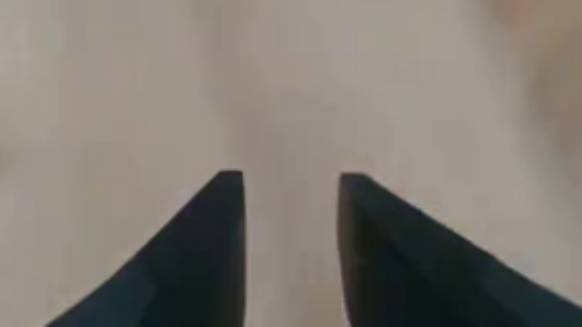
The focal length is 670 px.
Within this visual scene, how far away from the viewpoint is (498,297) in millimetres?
69

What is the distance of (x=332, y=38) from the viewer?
0.226 meters

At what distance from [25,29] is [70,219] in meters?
0.075

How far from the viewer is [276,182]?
221mm

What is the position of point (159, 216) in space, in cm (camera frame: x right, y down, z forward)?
(-4.5, 1.8, 22.4)

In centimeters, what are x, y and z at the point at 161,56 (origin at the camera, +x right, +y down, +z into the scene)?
(-4.7, -3.8, 23.3)

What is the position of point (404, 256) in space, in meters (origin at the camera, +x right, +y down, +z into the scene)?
(0.013, 0.011, 0.083)

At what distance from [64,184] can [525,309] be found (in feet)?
0.632

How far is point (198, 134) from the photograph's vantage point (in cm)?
22.7

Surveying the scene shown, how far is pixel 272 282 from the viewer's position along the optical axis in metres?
0.216

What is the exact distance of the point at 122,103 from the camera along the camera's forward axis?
0.232 metres

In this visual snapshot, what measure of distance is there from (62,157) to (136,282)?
17.7cm

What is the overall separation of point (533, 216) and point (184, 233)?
0.155 m

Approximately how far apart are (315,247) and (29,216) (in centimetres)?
10.0

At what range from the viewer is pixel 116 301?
0.210 feet

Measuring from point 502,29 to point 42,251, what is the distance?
0.172m

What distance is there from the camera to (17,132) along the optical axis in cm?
23.5

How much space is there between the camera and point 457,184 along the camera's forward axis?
0.214 metres
